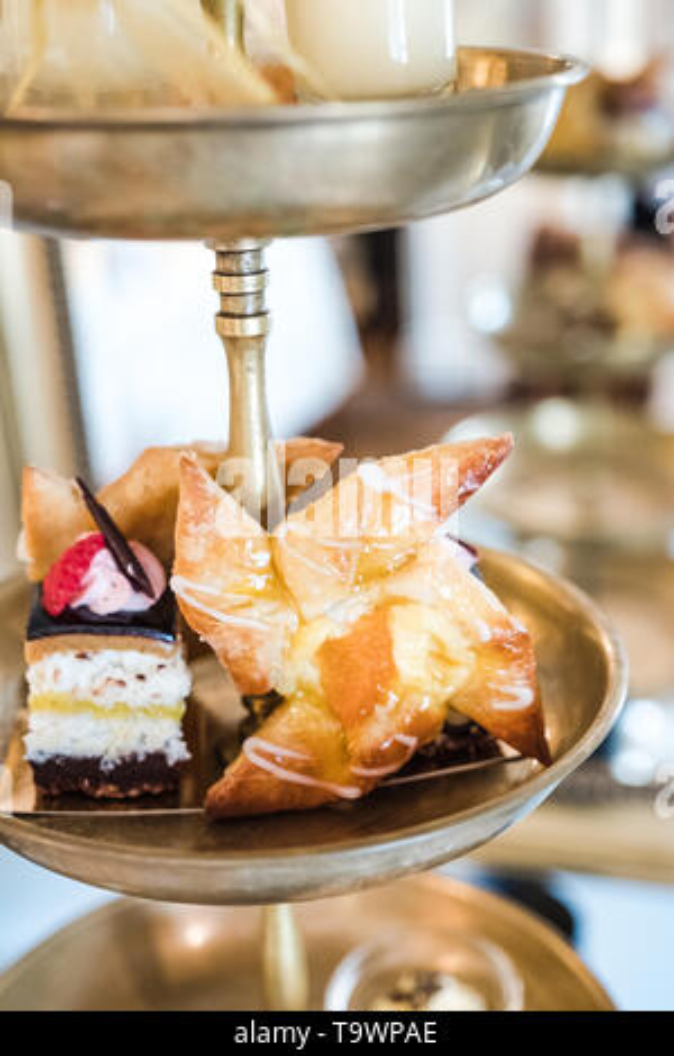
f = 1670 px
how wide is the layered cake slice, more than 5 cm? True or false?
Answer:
false
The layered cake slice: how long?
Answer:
7.0 cm
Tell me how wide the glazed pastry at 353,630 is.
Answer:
8.8 cm
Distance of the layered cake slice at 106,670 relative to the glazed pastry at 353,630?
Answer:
5.7 cm
